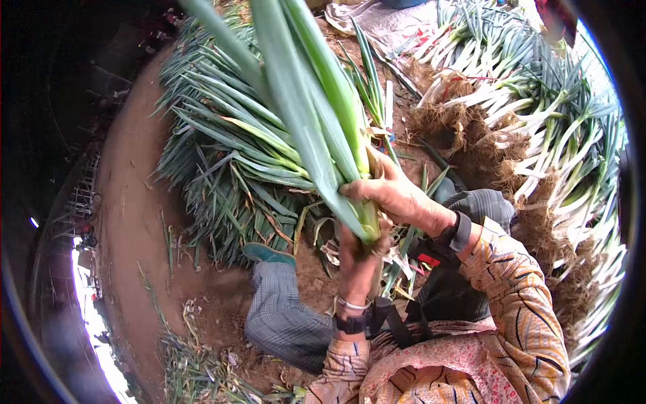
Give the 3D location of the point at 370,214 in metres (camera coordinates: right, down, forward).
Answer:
(0.067, 0.022, 0.261)

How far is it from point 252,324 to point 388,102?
0.951 m

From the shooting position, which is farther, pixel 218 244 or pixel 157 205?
pixel 157 205

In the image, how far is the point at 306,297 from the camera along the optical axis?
843 millimetres

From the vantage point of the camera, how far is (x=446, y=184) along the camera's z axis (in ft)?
2.127

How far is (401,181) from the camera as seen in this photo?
22.4 cm

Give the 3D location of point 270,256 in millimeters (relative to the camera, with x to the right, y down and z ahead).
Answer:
(-192, 238, 789)

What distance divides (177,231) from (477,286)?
1.639 m

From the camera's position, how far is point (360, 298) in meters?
0.289

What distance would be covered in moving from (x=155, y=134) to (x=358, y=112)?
2.107m

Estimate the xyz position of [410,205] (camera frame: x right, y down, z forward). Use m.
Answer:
(0.104, 0.009, 0.218)

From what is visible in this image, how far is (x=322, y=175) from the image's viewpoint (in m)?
0.217

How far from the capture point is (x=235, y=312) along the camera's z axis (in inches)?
37.53

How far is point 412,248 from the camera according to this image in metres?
0.270

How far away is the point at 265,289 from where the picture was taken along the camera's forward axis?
54.1 centimetres

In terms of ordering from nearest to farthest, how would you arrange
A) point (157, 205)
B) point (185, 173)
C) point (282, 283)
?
point (282, 283)
point (185, 173)
point (157, 205)

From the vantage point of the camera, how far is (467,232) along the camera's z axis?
0.671ft

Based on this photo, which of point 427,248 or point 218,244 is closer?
point 427,248

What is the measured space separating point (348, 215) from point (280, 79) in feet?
0.554

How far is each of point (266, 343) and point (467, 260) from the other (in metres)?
0.439

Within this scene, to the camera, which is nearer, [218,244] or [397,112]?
[397,112]

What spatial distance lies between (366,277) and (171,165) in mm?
1059

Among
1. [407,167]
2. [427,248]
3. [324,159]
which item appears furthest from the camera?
[407,167]
